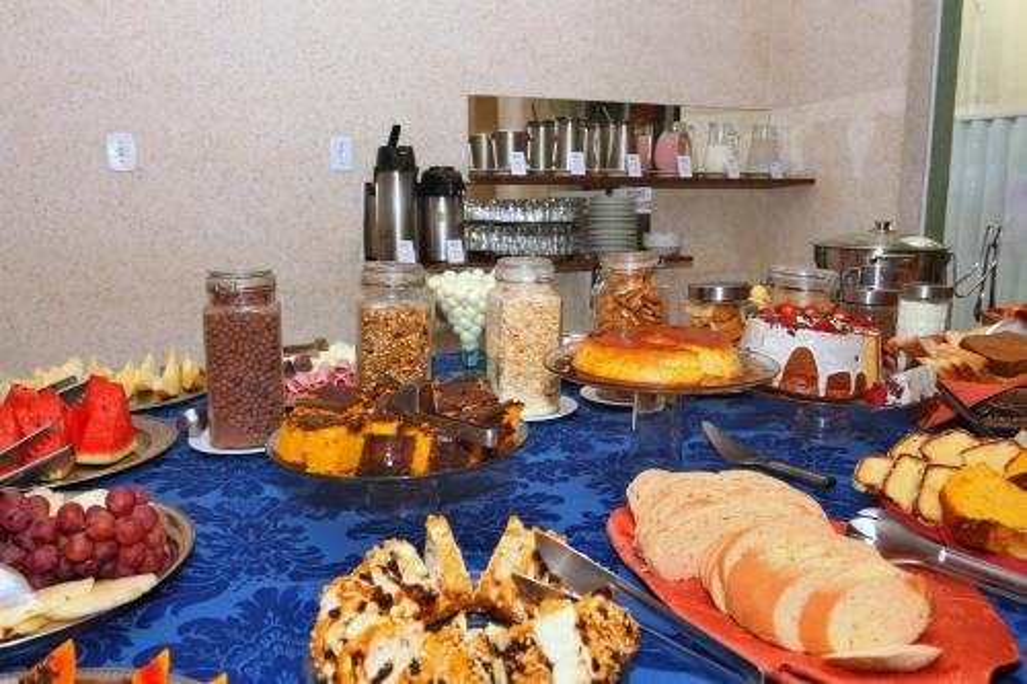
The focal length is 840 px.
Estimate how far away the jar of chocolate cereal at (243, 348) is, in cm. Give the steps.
Edge pixels: (239, 269), (247, 448)
Actual size ≈ 27.5 cm
Apparent size = sqrt((247 - 239)^2 + (448 - 269)^2) = 179 px
Distance = focal length * actual size / apparent size = 840 * 27.5 / 179 = 129.1 cm
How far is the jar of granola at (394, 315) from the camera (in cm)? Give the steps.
Edge pixels: (398, 262), (395, 382)
Actual size ≈ 20.7 cm
Apparent size = sqrt((398 - 395)^2 + (382 - 262)^2) = 120 px
Distance = focal length * actual size / apparent size = 840 * 20.7 / 120 = 144.9 cm
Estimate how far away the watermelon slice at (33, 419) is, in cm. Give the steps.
Edge pixels: (42, 390), (49, 480)
Actual size ≈ 13.0 cm
Apparent size = sqrt((49 - 42)^2 + (480 - 390)^2) = 90 px
Distance = focal length * actual size / apparent size = 840 * 13.0 / 90 = 121.3 cm
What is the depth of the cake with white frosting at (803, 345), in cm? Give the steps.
Edge pixels: (741, 345), (881, 345)
Actual size ≈ 23.2 cm
Apparent size = 881 - 741 = 140 px
Distance = focal length * actual size / apparent size = 840 * 23.2 / 140 = 139.2 cm
